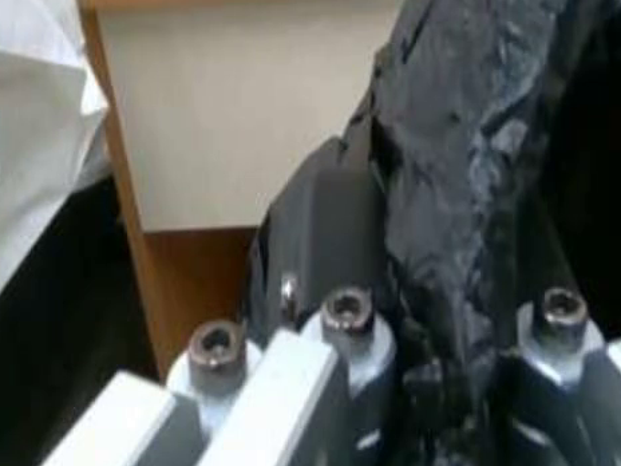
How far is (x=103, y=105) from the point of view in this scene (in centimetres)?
42.0

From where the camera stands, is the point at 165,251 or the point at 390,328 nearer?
the point at 390,328

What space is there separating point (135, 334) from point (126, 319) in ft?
0.079

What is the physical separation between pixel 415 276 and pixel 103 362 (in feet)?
2.640

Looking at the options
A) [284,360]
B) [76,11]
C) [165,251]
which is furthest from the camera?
[165,251]

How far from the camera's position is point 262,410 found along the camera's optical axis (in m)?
0.081

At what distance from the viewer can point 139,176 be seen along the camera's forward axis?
1.705 ft

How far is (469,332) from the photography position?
0.307ft

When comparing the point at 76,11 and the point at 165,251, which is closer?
the point at 76,11

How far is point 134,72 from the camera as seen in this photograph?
0.481 metres

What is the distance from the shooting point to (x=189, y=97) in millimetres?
483

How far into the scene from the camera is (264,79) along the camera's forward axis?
46.9 cm

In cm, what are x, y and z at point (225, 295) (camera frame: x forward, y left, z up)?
(73.1, 9.3, -5.0)

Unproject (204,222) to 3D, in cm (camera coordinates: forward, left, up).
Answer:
(52.9, 8.5, 0.7)

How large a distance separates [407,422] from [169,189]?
443 mm

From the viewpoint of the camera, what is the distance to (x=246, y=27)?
17.82 inches

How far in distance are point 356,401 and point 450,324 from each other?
0.052 feet
